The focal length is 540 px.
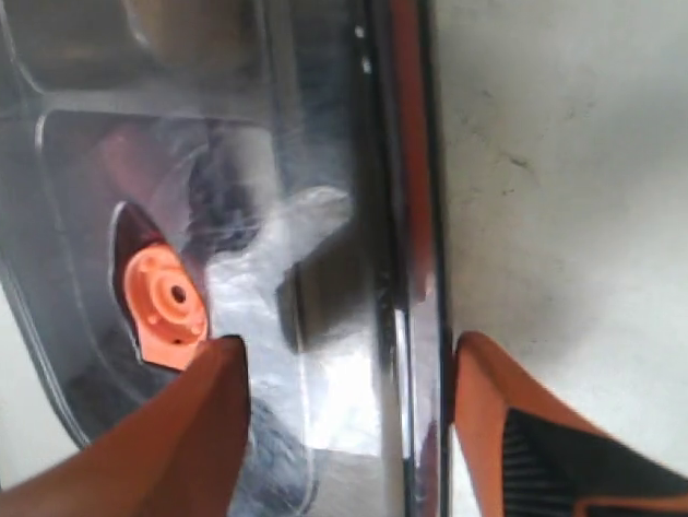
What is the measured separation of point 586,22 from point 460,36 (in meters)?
0.033

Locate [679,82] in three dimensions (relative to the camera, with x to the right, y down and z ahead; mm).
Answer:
(76, -40, 121)

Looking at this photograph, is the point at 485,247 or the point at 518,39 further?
the point at 485,247

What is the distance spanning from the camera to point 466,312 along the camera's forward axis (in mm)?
176

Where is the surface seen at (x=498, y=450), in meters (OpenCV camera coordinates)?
(0.026, 0.032, 0.093)

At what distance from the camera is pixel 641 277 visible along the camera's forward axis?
14.0 cm

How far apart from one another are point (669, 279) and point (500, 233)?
1.73 inches

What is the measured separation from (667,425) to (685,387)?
0.013 meters

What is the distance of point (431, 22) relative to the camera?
15.0 cm

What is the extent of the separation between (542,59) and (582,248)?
5.1 centimetres

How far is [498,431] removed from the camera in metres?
0.092

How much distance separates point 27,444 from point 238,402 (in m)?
0.551

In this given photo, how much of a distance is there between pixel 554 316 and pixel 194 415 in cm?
11.2

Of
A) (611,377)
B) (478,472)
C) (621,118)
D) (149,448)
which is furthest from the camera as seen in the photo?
(611,377)

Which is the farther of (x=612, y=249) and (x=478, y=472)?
(x=612, y=249)

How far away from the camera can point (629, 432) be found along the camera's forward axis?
157 millimetres

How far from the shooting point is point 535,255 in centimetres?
15.5

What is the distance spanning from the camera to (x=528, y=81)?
0.461 feet

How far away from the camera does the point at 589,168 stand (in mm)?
139

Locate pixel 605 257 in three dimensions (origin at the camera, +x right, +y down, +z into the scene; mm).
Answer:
(69, 0, 144)

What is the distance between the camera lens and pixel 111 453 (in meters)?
0.075

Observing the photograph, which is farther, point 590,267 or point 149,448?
point 590,267

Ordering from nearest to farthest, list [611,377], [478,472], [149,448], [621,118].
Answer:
[149,448]
[478,472]
[621,118]
[611,377]
